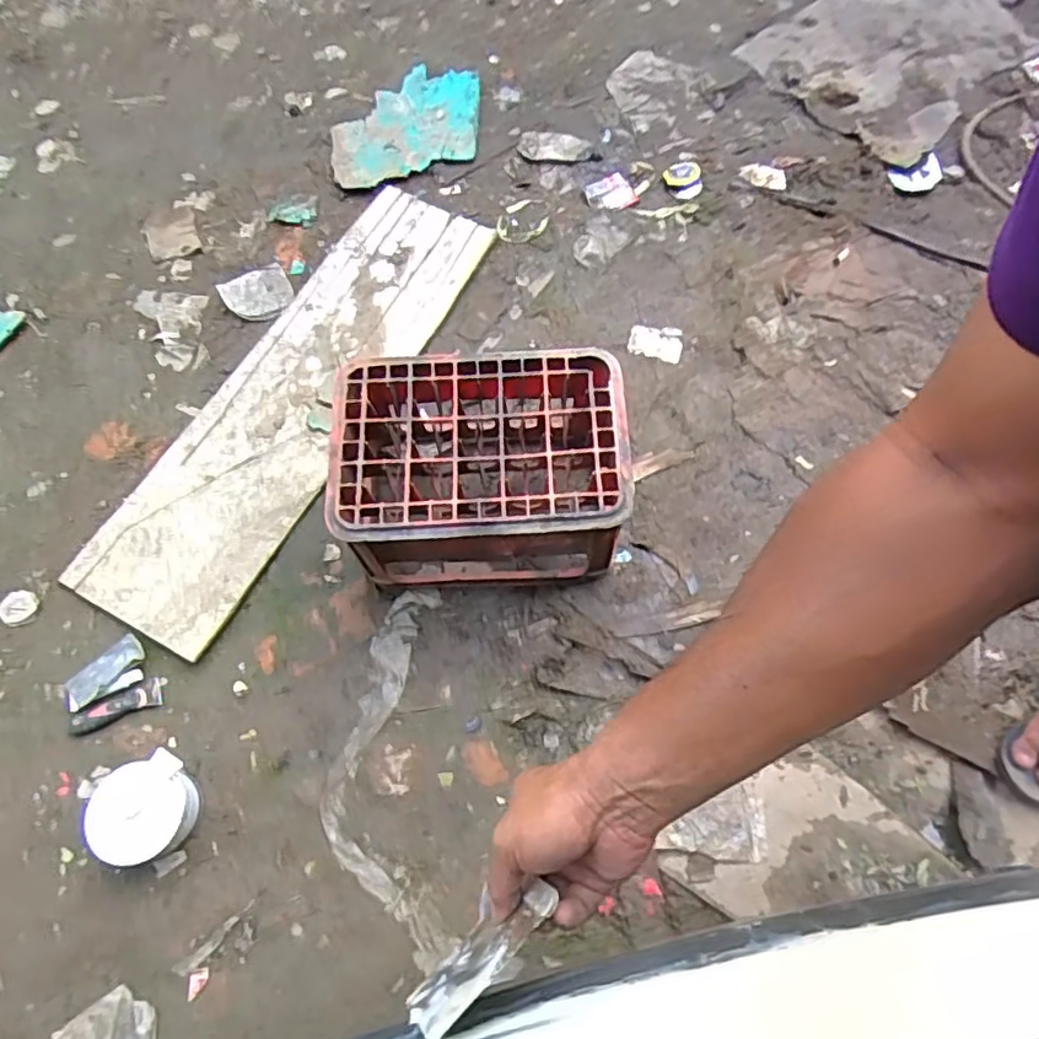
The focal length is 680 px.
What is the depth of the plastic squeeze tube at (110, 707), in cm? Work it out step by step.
Opposite edges: (69, 726), (162, 689)
Physical size ≈ 15.1 cm
Size in the image = √((162 - 69)² + (726 - 689)²) = 100 px
Distance from the camera = focal length · physical size / size in the image = 680 · 15.1 / 100 = 102.7 cm
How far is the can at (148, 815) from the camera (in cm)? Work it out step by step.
Opposite edges: (84, 841), (196, 785)
Physical size ≈ 17.4 cm
Size in the image = √((196 - 84)² + (841 - 785)²) = 125 px
Distance from the camera = focal length · physical size / size in the image = 680 · 17.4 / 125 = 94.7 cm
